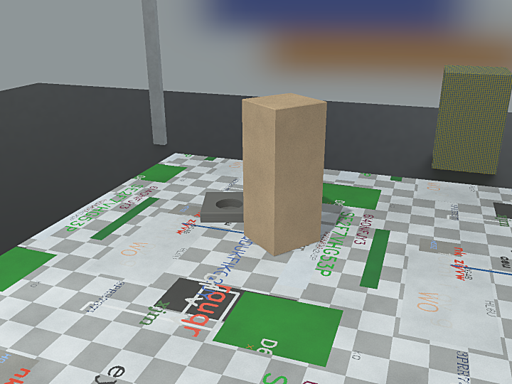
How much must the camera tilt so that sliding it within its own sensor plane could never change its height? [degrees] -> 68 degrees
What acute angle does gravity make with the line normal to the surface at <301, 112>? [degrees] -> 90 degrees
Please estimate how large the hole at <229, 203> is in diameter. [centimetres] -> 3.4 cm
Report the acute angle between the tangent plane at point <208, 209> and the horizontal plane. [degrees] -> 1 degree
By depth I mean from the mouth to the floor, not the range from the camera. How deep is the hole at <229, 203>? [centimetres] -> 1.1 cm
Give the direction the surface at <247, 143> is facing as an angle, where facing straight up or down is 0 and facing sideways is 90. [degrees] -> 90 degrees
